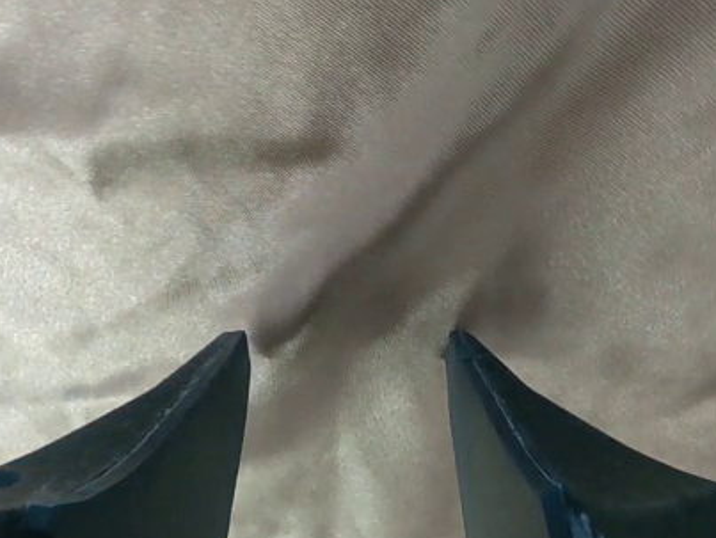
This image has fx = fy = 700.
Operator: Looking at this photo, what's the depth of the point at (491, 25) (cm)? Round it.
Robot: 11 cm
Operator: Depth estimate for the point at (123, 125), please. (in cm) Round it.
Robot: 14 cm
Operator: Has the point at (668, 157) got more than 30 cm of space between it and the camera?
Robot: no
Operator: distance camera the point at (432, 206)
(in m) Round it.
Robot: 0.14 m
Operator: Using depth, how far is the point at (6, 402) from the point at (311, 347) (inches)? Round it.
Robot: 4 in
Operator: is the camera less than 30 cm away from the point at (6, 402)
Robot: yes
